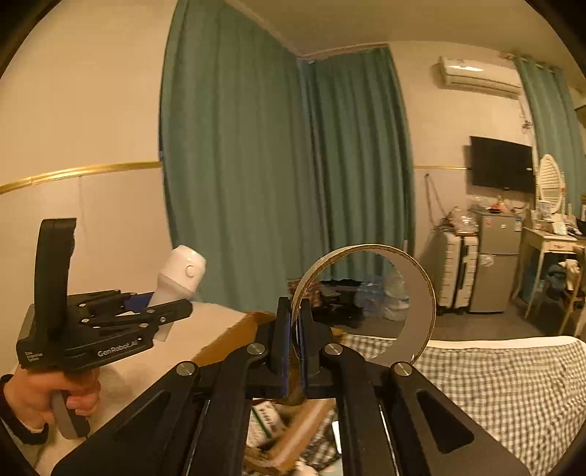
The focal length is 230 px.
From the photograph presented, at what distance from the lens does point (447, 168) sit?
1.506 m

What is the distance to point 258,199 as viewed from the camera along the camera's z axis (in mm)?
1307

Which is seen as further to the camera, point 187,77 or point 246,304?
point 246,304

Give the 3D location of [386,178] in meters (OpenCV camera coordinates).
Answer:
(0.841, -0.602, 1.821)

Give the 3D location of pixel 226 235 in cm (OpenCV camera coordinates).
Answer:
(-32.7, -5.3, 110.2)

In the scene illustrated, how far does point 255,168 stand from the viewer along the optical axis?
4.161 ft

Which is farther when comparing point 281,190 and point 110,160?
point 281,190

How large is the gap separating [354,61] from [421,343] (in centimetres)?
246.2

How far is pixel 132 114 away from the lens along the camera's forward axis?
54.5 centimetres

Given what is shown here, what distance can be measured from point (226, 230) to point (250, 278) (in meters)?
0.323

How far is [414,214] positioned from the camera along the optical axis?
1751 mm

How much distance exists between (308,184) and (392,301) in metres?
1.232

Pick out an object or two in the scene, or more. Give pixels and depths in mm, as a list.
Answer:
- tape roll (414, 311): 139 mm

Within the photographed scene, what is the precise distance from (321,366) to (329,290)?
1989 millimetres

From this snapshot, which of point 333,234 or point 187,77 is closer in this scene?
point 187,77

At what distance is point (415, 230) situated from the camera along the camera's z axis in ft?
5.841

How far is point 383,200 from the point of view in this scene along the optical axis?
1.874 m

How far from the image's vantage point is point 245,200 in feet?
3.970
